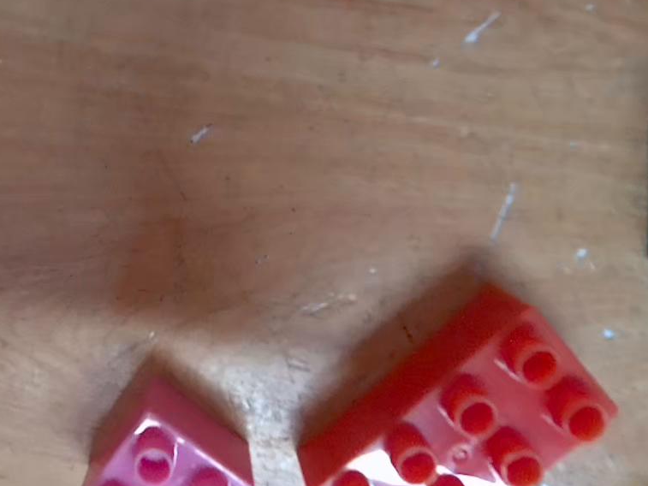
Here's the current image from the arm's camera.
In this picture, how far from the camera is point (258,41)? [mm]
134 mm.

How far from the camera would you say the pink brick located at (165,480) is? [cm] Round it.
12 cm.

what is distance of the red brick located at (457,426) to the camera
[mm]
137 mm.

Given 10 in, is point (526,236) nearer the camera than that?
Yes.

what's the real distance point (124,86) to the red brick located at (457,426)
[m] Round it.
0.10 m.

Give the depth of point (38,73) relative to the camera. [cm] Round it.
12 cm.

